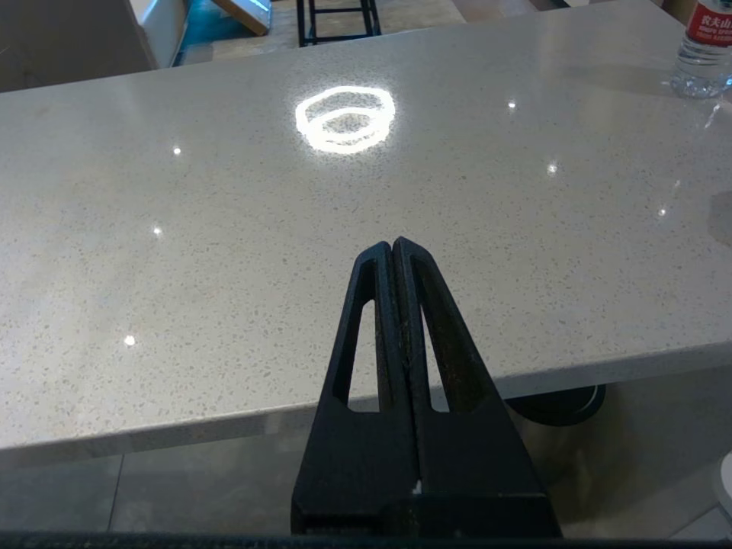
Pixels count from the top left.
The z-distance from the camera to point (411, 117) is 58.2 centimeters.
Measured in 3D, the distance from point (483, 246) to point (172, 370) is 27.6 centimeters.
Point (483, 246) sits 43.2 centimeters from the camera.
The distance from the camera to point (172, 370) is 37.3 centimeters.
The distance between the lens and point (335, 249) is 44.4 centimeters.
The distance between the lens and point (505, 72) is 63.4 centimeters.
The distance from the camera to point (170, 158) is 56.7 centimeters.
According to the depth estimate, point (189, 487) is 109.3 centimeters from the camera.
